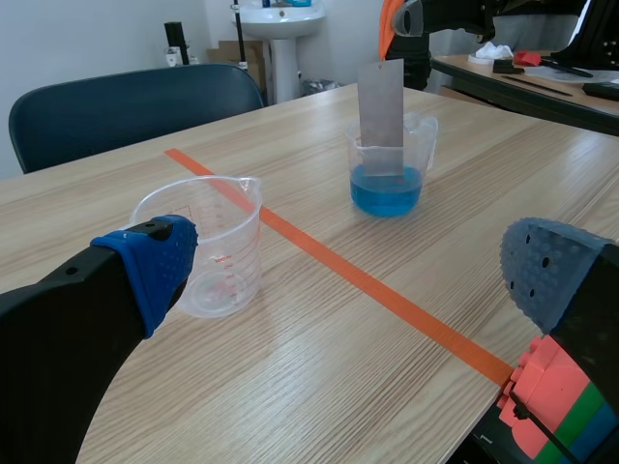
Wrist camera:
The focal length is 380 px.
[request] Which of the two, the surface at 76,344 or the white pedestal sink at 281,19, is further from the camera?
[reply] The white pedestal sink at 281,19.
[request] How far does the surface at 189,19 lie from the point of view of this shot?
[reply] Approximately 218.0 cm.
[request] Estimate the distance from the camera to the surface at 148,361.
[reply] Approximately 27.0 cm.
[request] From where this photo was taken, how far away is the surface at 596,273?
[reply] Approximately 7.6 cm.
[request] Estimate the camera's range to the surface at 344,347.
[reply] Approximately 27.8 cm.
[request] The surface at 599,31 is how far from the camera?
[reply] Approximately 92.0 cm.
[request] Let me know the depth of the surface at 294,400.
[reply] Approximately 24.5 cm.
